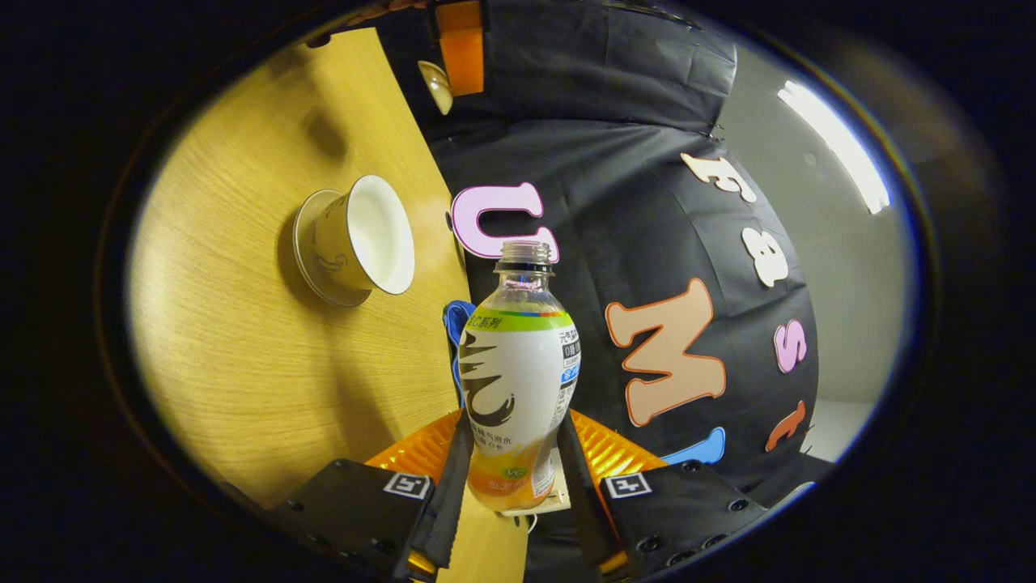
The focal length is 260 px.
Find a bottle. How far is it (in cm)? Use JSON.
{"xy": [520, 338], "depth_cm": 10.9}
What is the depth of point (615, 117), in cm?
73.7
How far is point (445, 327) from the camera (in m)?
0.44
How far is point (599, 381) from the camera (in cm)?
60.1
